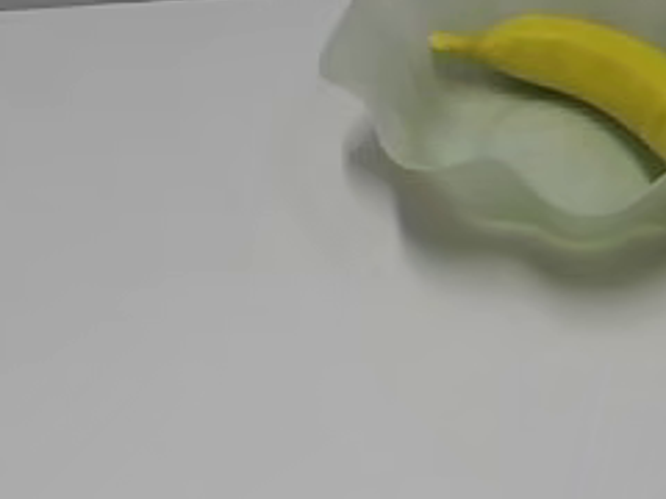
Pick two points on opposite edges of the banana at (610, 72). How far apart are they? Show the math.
Actual size ≈ 3.4 cm
Edges: (594, 106), (629, 34)
Size in the image = √((629 - 594)² + (106 - 34)²) = 80 px
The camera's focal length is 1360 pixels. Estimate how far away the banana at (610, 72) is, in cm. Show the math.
Distance from the camera = focal length · actual size / size in the image = 1360 · 3.4 / 80 = 57.8 cm
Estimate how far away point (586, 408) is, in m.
0.495
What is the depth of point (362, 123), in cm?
61.5
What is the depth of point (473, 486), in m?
0.469
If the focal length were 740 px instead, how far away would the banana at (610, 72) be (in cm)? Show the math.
Distance from the camera = focal length · actual size / size in the image = 740 · 3.4 / 80 = 31.4 cm
